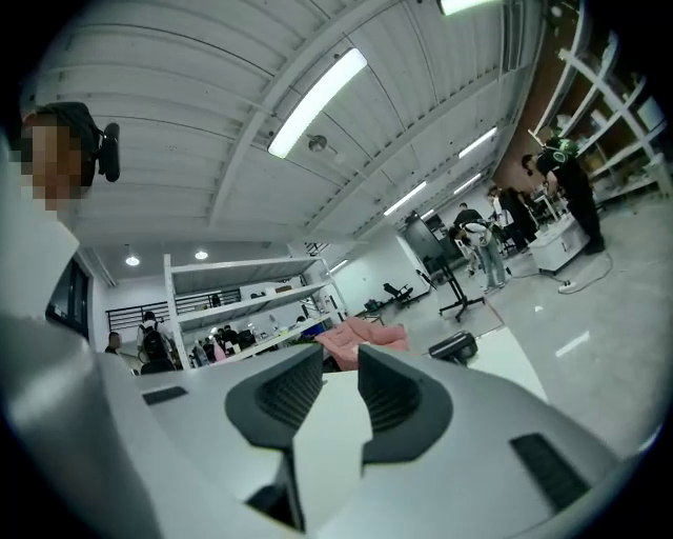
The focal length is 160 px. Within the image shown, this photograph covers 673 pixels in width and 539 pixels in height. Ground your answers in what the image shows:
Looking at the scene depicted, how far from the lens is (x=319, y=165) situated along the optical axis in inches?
80.72

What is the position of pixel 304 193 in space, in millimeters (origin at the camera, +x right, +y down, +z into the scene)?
(-530, -1177, 2424)

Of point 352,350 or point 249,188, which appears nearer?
point 352,350

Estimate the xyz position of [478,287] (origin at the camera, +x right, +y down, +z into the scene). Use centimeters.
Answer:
(270.4, 43.1, 240.7)

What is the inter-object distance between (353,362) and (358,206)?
126.23 inches

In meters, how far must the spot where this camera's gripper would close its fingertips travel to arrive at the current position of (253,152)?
2.075

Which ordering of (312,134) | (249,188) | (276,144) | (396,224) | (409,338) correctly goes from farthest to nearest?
1. (396,224)
2. (409,338)
3. (249,188)
4. (312,134)
5. (276,144)

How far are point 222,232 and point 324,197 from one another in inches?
71.18

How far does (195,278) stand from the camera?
4.122ft

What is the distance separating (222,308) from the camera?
1127 mm

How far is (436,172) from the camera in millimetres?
3236

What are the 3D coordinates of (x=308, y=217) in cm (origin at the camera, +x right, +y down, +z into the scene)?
(-56.9, -96.5, 308.3)

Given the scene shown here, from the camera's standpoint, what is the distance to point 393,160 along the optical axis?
2.510 metres

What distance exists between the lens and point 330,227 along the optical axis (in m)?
3.882

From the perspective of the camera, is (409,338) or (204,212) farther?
(409,338)

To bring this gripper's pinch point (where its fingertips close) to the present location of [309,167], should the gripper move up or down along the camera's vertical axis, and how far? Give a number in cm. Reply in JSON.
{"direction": "up", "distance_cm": 142.6}

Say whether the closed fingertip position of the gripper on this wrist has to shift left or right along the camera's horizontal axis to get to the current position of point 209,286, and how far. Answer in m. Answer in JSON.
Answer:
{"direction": "left", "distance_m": 1.484}

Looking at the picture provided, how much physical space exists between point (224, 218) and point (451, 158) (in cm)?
501.8

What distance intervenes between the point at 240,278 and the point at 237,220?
1.019 meters

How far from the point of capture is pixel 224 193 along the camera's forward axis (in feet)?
4.865

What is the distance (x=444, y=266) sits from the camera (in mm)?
2188

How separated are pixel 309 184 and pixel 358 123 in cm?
112.6

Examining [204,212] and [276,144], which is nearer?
[276,144]

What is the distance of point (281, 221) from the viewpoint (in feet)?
9.133

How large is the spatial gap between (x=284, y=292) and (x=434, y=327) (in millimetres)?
2269

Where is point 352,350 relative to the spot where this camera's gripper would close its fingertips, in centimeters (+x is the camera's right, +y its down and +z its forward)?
(16.4, 78.9, 135.2)

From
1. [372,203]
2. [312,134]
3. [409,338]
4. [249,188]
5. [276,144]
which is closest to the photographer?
[276,144]
